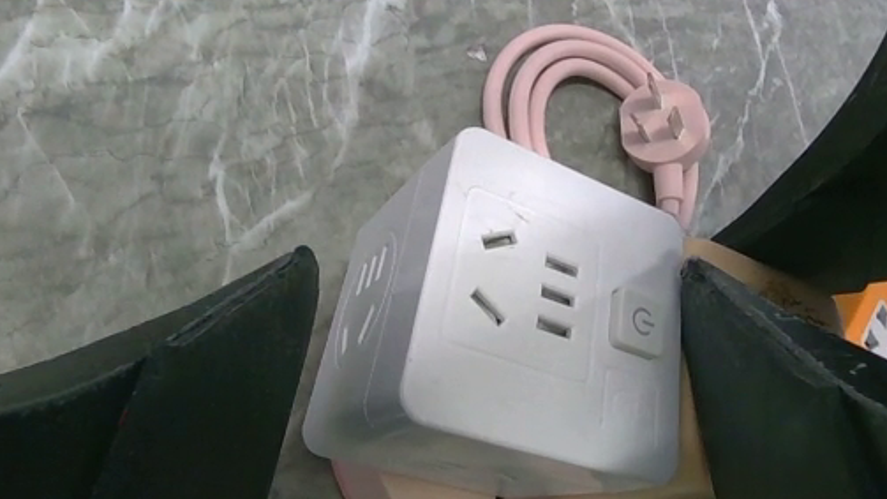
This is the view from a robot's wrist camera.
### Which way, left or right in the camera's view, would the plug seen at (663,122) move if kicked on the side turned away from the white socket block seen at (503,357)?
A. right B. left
B.

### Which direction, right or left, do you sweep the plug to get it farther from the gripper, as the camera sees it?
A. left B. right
B.

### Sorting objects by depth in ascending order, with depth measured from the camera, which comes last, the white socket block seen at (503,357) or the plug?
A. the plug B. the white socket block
A.

